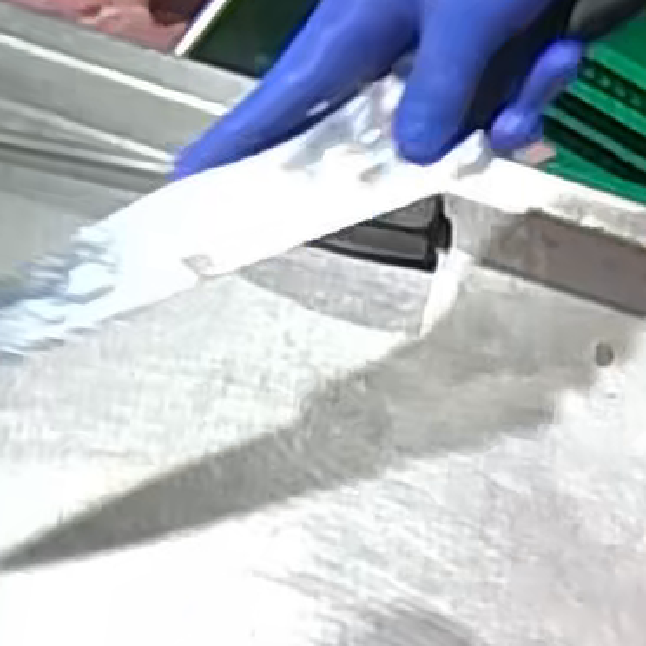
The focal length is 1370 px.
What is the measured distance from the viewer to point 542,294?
0.652 metres

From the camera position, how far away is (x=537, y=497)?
0.600m

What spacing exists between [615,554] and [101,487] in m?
0.225

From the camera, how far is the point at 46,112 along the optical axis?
71.0cm

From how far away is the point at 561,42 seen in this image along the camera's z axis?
45.6 centimetres

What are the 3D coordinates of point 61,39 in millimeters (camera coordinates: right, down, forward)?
(-133, -145, 716)

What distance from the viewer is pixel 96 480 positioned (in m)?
0.607

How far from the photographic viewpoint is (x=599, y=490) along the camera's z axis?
600 millimetres

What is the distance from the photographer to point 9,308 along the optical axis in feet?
1.545

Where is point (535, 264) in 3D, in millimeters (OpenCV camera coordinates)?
(103, -28, 658)

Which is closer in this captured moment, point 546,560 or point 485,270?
point 546,560

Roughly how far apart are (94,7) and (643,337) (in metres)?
1.085

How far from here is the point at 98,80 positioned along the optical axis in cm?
70.9

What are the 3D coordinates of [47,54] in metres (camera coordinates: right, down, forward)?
(-0.140, -0.137, 0.717)

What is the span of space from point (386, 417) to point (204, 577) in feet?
0.357

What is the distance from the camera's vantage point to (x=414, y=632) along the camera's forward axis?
568 millimetres

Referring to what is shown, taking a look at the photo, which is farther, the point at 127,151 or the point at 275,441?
the point at 127,151

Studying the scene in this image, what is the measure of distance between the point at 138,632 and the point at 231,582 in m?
0.043

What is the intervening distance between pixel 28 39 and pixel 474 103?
339mm

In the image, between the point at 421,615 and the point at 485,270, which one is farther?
the point at 485,270

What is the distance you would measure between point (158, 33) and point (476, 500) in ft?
3.535
